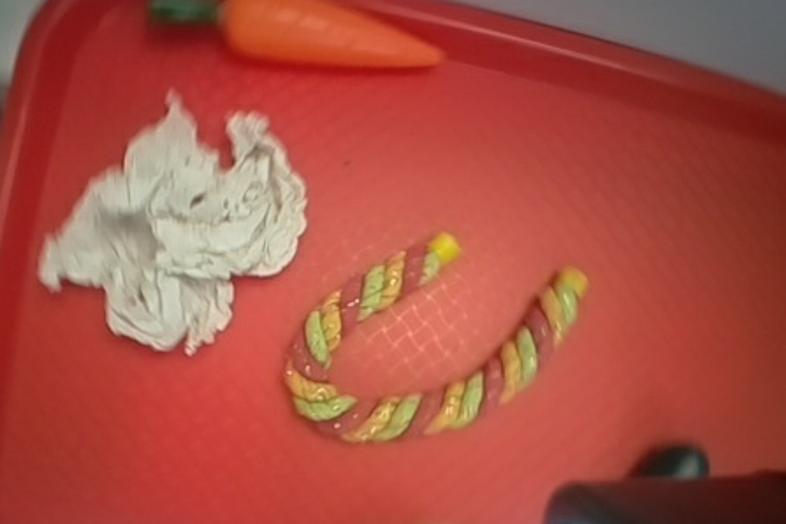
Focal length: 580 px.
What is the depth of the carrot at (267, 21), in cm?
23.6
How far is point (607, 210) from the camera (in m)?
0.26
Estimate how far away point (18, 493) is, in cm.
23.3
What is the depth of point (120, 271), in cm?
22.5
